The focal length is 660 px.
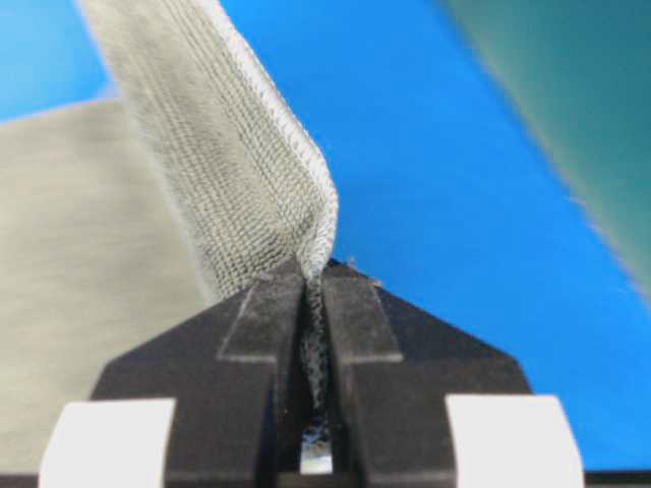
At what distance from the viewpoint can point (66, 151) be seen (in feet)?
1.08

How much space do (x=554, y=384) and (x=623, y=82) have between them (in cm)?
15.6

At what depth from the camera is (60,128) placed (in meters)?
0.34

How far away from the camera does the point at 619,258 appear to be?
14.59 inches

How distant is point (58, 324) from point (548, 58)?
0.29 m

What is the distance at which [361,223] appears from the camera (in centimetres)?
35.8

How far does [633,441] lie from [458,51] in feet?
0.80

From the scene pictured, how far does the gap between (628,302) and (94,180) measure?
290 mm

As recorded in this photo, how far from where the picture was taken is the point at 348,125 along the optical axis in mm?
377

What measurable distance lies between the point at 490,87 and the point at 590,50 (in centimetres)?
7.2

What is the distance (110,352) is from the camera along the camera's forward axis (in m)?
0.30

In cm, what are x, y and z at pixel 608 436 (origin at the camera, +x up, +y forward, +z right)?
(-9.4, 33.9, 14.7)

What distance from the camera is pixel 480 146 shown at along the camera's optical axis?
0.38 meters

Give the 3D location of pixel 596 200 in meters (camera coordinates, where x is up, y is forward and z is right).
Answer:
(0.030, 0.375, 0.156)

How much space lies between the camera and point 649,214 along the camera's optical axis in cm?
35.0

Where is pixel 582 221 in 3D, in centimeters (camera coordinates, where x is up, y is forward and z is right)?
(1.8, 37.7, 14.9)

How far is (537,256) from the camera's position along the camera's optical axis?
0.37 m

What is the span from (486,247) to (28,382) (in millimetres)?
239
